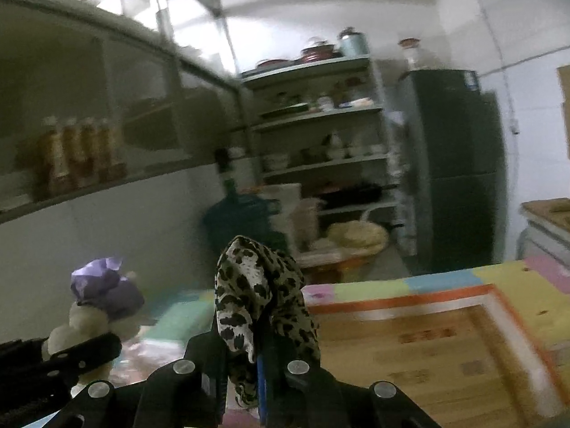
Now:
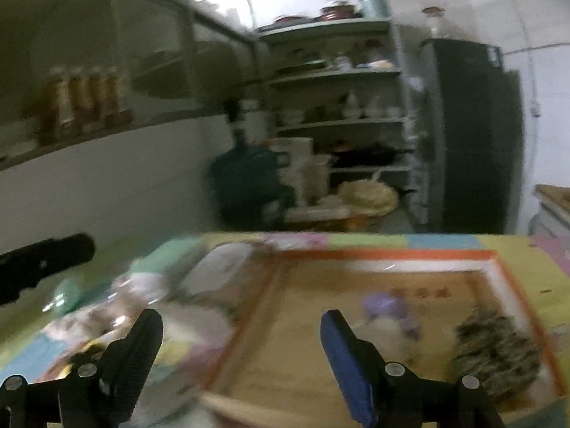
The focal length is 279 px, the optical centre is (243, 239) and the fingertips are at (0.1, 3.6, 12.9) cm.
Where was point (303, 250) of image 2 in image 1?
[309, 306]
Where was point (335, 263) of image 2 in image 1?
[342, 316]
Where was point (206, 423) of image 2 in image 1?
out of view
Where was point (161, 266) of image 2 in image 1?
[174, 333]
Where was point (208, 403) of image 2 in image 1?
out of view
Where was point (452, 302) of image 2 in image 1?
[458, 340]
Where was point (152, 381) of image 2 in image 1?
out of view
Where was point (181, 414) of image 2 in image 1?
out of view
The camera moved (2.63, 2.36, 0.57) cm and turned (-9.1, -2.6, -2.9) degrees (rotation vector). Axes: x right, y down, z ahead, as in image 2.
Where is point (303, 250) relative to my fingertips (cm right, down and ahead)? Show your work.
Match in image 1: (309, 306)
Lens distortion: too large to triangulate
Depth by eye: about 35.4 cm
Right of the camera = (x - centre x) * depth / focal length = (303 - 243) * 35.4 / 279 = 7.6 cm
Down from the camera = (y - centre y) * depth / focal length = (250 - 239) * 35.4 / 279 = 1.4 cm
Offset = (right, down, depth) - fingertips = (7.6, 1.4, 35.4) - (0.1, 3.6, 12.9) = (7.5, -2.2, 22.5) cm
Between the fingers? no
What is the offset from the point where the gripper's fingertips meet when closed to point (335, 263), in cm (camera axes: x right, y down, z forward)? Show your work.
Match in image 1: (342, 316)
Lens distortion: too large to triangulate
Depth by eye: about 34.1 cm
Right of the camera: about 11.7 cm
Down from the camera: about 3.0 cm
Offset = (right, down, depth) - fingertips = (11.7, 3.0, 34.1) - (0.1, 3.6, 12.9) = (11.6, -0.6, 21.2) cm
Between the fingers? no
